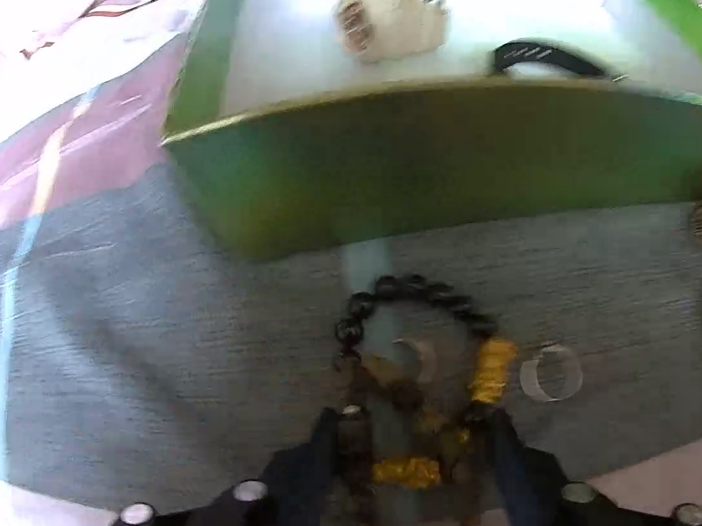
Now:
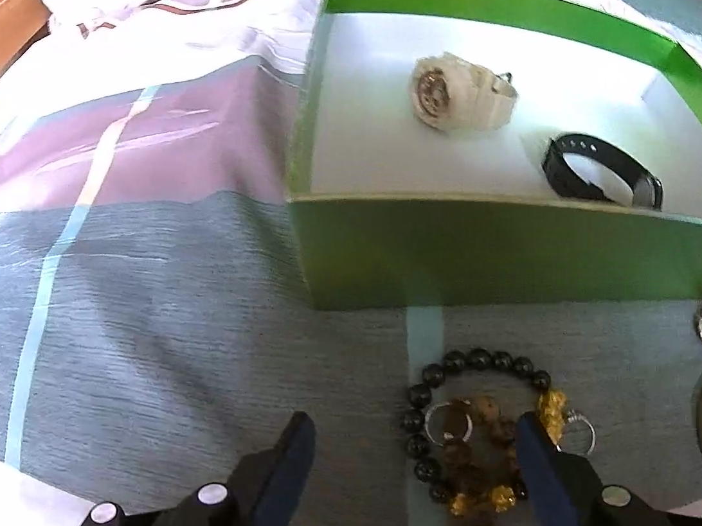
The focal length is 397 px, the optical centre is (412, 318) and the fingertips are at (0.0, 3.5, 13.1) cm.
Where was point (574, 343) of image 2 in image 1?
[548, 260]
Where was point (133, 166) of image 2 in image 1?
[75, 166]
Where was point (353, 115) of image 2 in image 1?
[273, 63]
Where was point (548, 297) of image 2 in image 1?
[510, 211]
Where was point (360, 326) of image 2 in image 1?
[294, 274]
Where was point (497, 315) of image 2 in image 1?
[451, 239]
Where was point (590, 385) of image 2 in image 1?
[573, 307]
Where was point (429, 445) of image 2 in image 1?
[380, 397]
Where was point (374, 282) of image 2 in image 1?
[298, 220]
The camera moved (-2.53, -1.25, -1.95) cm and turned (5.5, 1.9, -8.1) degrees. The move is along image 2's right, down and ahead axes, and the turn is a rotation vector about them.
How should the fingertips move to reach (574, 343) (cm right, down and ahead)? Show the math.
Match in image 1: (548, 260)
Lens distortion: too large to triangulate
Depth ≈ 17.2 cm
Right of the camera ≈ 7.5 cm
Down from the camera ≈ 1.2 cm
From the fingertips = (right, down, depth) - fingertips = (7.5, 1.2, 17.2) - (0.0, 3.5, 13.1) = (7.5, -2.3, 4.1) cm
If I closed now, would that point be between the fingertips? no
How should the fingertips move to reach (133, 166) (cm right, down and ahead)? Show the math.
Match in image 1: (75, 166)
Lens distortion: too large to triangulate
Depth ≈ 18.1 cm
Right of the camera ≈ -16.7 cm
Down from the camera ≈ -9.1 cm
From the fingertips = (right, down, depth) - fingertips = (-16.7, -9.1, 18.1) - (0.0, 3.5, 13.1) = (-16.7, -12.6, 5.0) cm
If I closed now, would that point be between the fingertips? no
